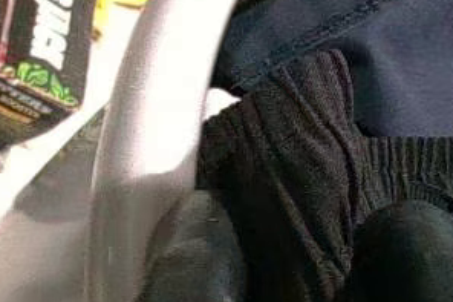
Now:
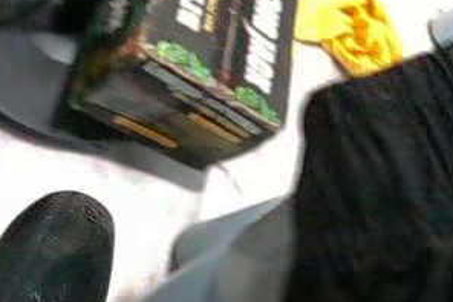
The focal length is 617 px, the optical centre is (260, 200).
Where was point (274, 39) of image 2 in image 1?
[69, 6]
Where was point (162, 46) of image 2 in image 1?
out of view
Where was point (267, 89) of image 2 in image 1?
[58, 64]
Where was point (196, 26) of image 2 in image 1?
out of view
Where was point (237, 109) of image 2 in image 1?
[21, 88]
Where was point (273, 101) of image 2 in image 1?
[66, 78]
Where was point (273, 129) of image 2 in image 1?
[66, 109]
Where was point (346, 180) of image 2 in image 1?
moved
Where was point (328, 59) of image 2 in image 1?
hidden
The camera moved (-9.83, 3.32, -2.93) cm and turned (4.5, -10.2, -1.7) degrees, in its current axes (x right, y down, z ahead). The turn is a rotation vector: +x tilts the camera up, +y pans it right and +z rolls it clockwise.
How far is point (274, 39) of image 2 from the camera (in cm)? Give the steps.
Match in image 1: (69, 6)
Lens distortion: small
With the camera's turn undone = (69, 6) rotated by (-4.5, 10.2, 1.7) degrees = (192, 61)
Parallax in x = 192 - 274 = -82 px
Pixels from centre = 192 - 260 = -68 px
Depth = (focal length * move right - pixels from centre * move ahead) / parallax = (617 * (-9.83) - (-68) * (-2.93)) / (-82) = (-6065.11 - 199.24) / (-82) = -6264.35 / (-82) = 76.4 cm
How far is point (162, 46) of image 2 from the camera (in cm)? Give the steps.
Match in image 1: out of view, so can't triangulate
Depth: about 63.0 cm
